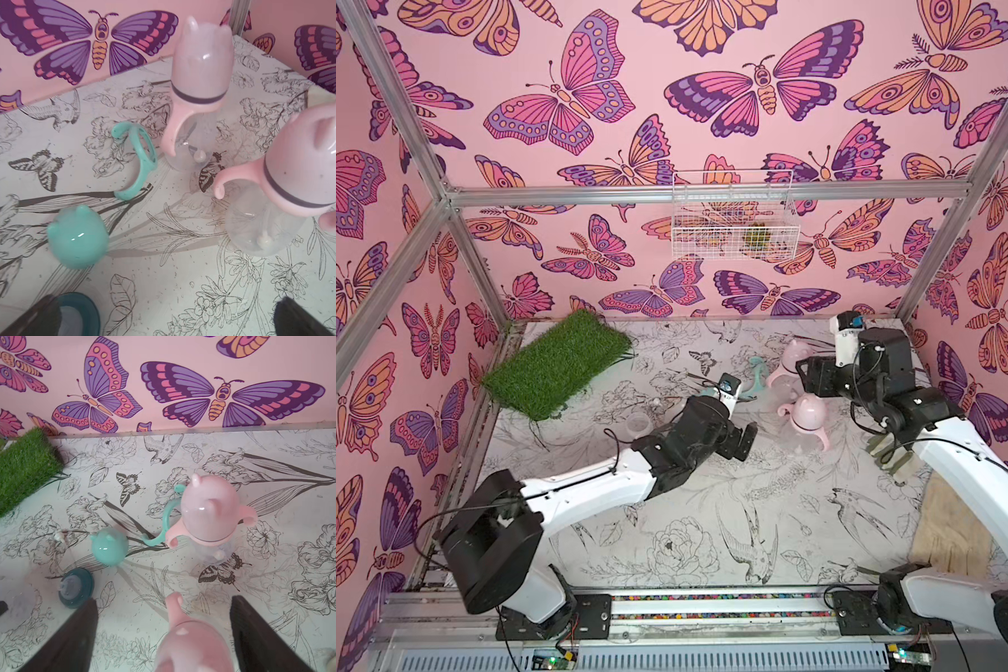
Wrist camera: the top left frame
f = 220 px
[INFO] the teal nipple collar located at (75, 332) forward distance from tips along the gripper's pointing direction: 7 cm
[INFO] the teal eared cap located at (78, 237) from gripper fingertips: 18 cm
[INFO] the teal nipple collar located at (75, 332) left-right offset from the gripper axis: 9 cm to the left
